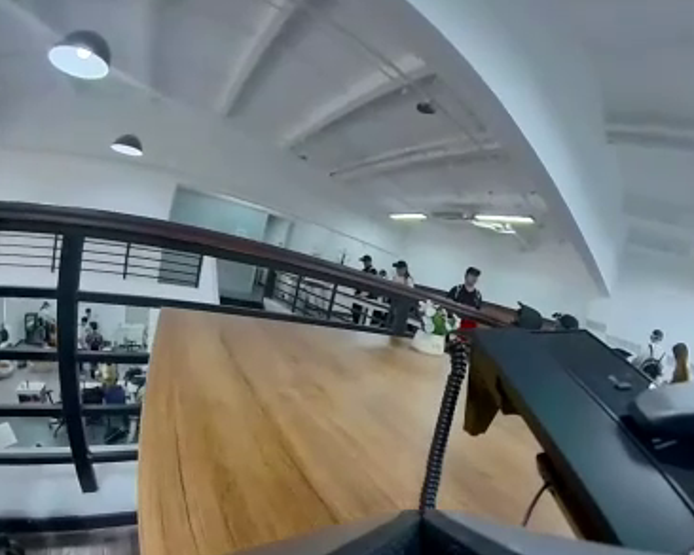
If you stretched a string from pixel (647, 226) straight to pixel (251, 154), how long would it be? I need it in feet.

25.2ft

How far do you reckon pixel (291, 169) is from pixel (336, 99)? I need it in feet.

8.6ft

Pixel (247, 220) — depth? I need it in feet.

23.2ft

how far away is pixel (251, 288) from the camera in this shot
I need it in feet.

22.8ft

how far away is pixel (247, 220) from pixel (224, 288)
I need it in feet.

5.5ft

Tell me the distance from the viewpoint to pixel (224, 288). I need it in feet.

21.7ft

